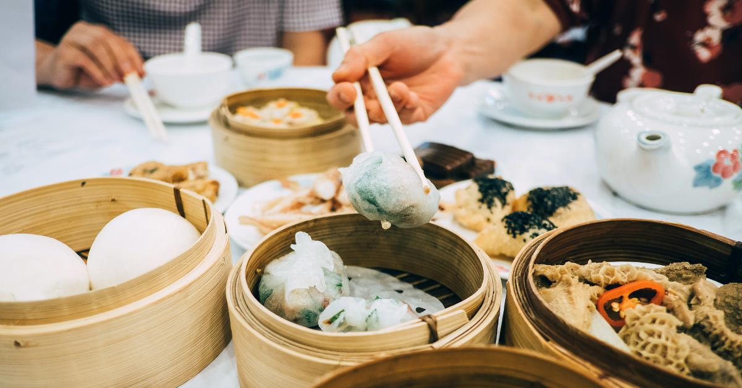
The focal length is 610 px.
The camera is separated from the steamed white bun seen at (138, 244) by 0.400 m.
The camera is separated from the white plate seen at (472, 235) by 0.536 m.
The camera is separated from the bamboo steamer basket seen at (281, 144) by 0.629 m.
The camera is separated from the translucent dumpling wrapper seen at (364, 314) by 0.369 m.
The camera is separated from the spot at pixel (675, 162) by 0.520 m.
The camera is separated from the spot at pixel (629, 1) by 0.817 m.
